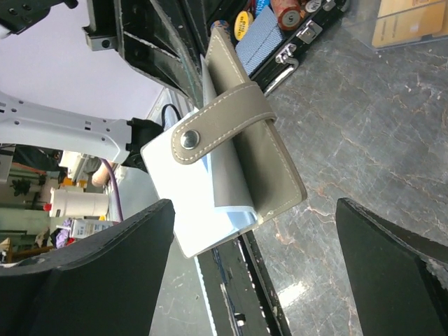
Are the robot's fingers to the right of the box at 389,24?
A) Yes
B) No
B

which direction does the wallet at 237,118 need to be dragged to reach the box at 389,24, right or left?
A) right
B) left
A

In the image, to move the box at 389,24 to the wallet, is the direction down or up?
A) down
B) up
A

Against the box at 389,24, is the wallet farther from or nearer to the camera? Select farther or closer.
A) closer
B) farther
A

